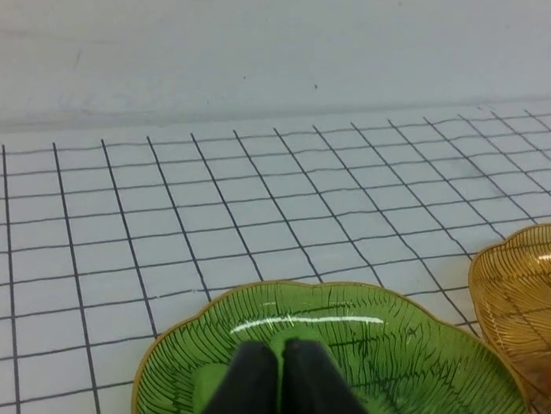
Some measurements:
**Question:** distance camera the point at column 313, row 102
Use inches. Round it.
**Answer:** 33 inches

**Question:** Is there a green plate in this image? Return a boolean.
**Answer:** true

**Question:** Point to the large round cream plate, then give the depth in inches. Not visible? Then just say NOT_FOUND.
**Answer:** NOT_FOUND

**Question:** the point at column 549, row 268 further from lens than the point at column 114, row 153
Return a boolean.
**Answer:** false

